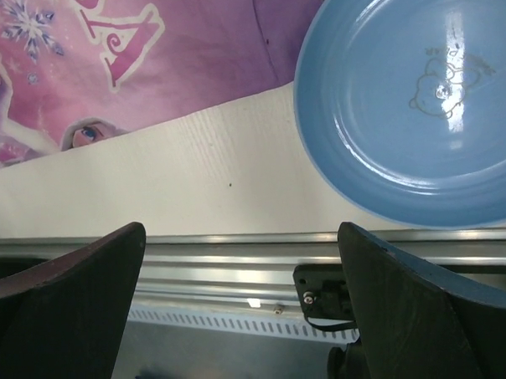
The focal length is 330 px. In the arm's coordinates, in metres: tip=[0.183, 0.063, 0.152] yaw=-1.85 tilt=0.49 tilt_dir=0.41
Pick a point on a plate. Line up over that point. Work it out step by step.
Plate: at (405, 89)
Where the gripper would land: (298, 127)
Gap right in the image ≈ 0.073 m
Gap up in the image ≈ 0.038 m
Image right, in the arm's axes = (cos(yaw), sin(yaw)) = (cos(-1.85), sin(-1.85)) = (-0.276, -0.961)
Image up, in the arm's axes = (-sin(yaw), cos(yaw)) = (0.961, -0.276)
Move = gap right × image right + gap up × image up = 0.073 × (-0.276, -0.961) + 0.038 × (0.961, -0.276) = (0.016, -0.081) m
Target = tip + move = (0.183, 0.063) + (0.016, -0.081) = (0.199, -0.018) m
Distance to move = √(0.016² + (-0.081)²) = 0.083 m
Lined up to begin with (within 0.02 m)? 0.083 ≥ 0.02, so no
